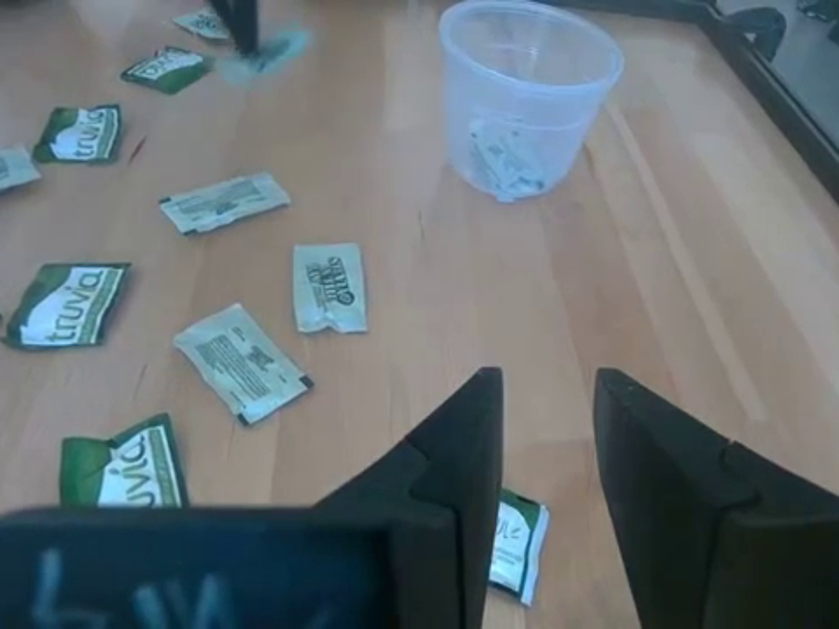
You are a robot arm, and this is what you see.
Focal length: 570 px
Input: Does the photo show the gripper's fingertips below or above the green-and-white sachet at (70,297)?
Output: below
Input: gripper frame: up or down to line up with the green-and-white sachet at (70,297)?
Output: down
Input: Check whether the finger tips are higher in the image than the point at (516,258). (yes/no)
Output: no
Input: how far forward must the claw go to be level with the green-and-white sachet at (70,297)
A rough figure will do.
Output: 0.15 m
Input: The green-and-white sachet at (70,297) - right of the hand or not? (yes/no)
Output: no
